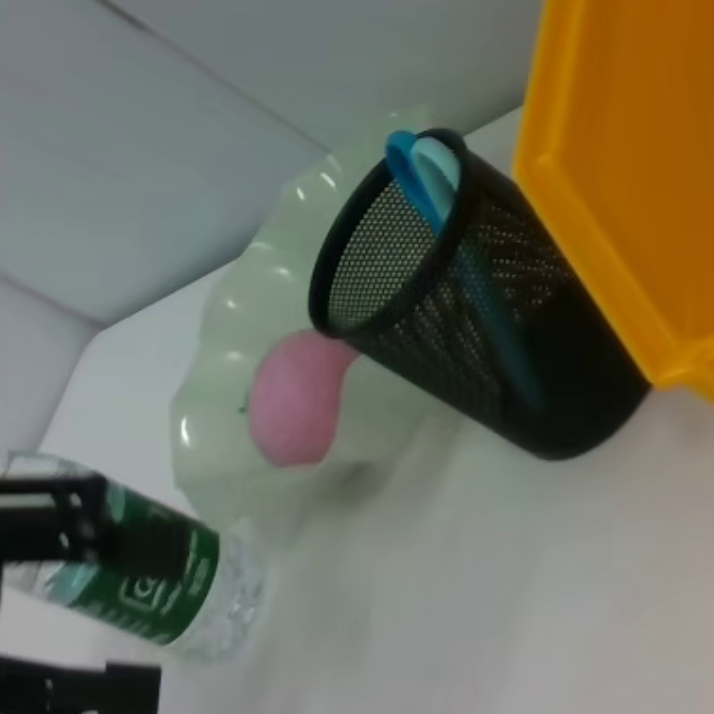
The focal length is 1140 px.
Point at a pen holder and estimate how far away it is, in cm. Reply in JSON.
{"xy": [474, 309], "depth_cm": 37.4}
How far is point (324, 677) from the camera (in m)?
0.473
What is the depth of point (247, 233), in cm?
80.1
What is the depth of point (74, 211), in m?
0.838
